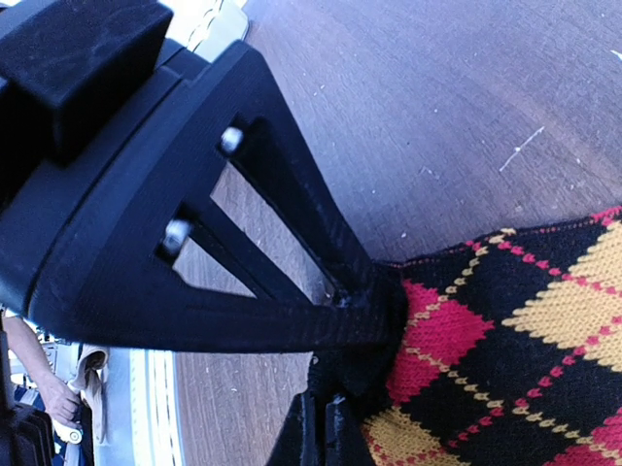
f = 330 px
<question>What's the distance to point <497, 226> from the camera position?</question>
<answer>7.7 cm</answer>
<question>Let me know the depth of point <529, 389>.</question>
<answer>5.4 cm</answer>
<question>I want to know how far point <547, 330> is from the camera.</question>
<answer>5.4 cm</answer>
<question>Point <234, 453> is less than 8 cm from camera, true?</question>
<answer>nope</answer>
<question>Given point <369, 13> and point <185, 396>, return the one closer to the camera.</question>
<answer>point <369, 13></answer>
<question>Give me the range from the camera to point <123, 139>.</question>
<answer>4.1 cm</answer>
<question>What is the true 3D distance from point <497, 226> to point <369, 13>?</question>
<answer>13.3 cm</answer>
